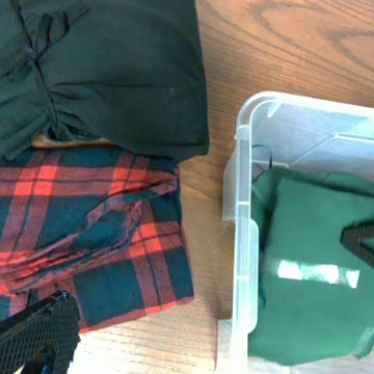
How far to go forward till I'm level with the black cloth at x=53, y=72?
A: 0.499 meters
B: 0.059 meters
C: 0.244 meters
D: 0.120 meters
C
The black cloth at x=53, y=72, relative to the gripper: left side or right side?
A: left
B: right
A
